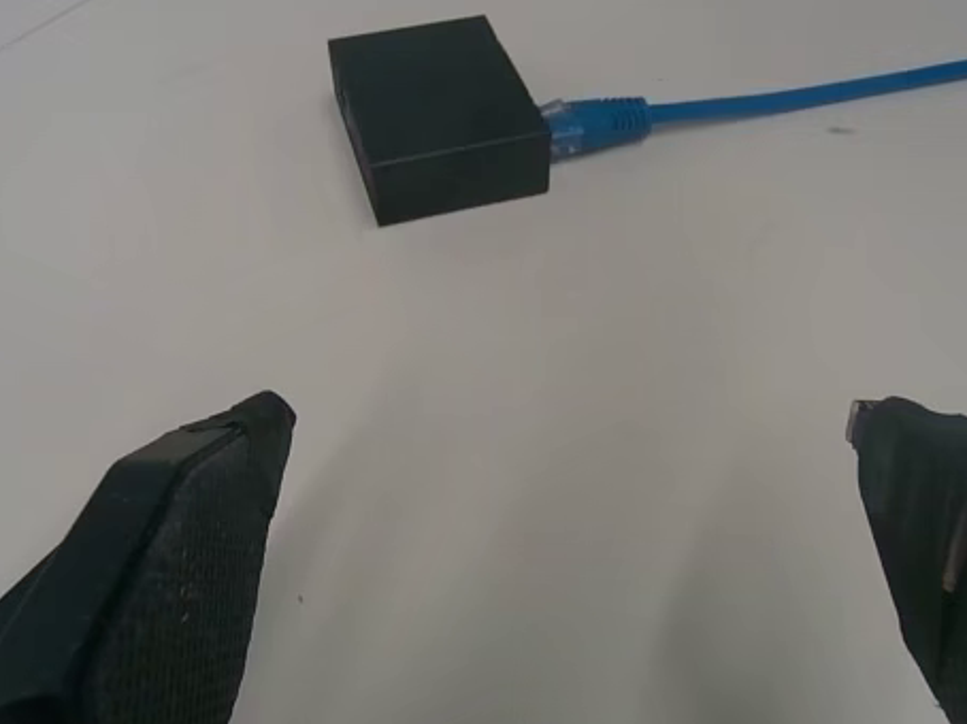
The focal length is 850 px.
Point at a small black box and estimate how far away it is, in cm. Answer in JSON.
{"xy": [448, 133], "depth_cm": 19.6}
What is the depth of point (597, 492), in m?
0.15
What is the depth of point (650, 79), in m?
0.24
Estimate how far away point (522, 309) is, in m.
0.19
